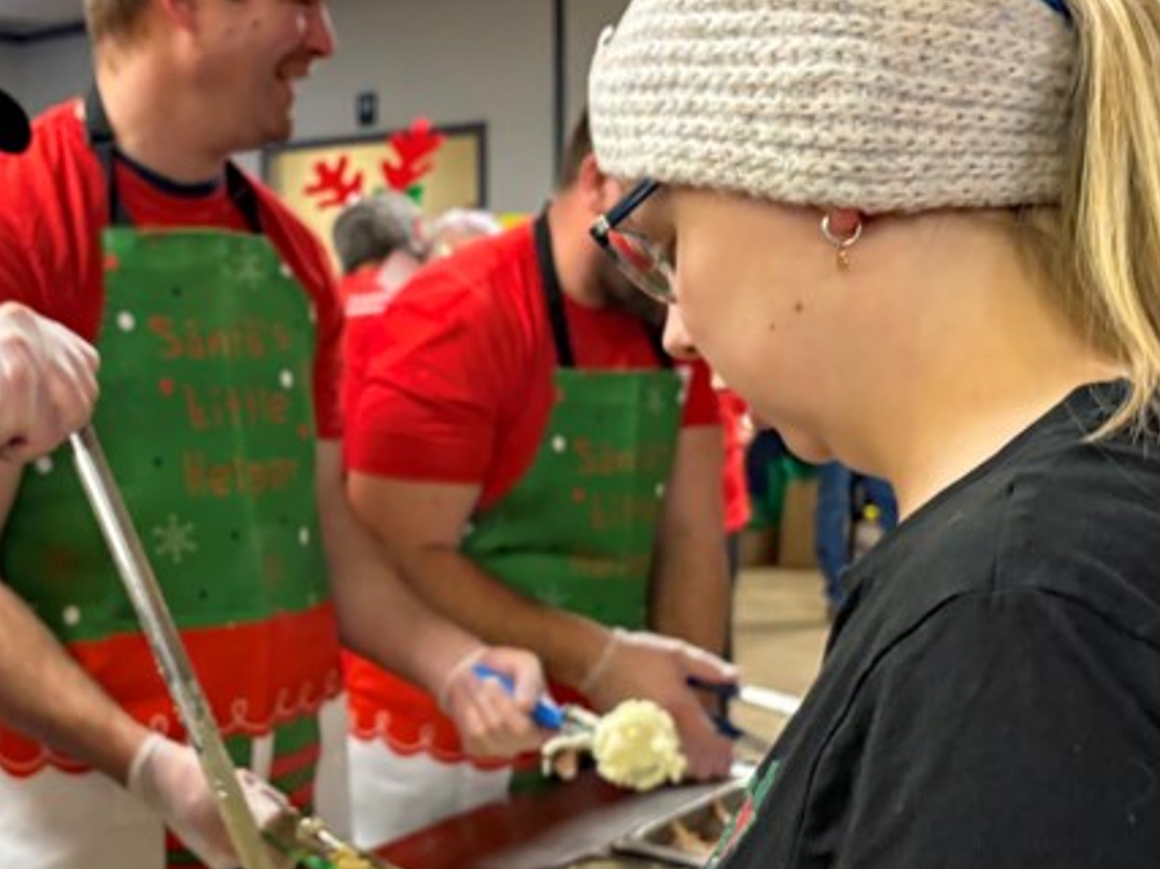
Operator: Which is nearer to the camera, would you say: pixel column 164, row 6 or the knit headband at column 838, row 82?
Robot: the knit headband at column 838, row 82
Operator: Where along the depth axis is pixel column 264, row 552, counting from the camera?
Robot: 186.8 cm
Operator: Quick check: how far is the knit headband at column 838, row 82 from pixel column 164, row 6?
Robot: 100.1 cm
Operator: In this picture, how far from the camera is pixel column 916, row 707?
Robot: 79.2 cm
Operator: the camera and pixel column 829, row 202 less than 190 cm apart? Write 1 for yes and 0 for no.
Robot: 1
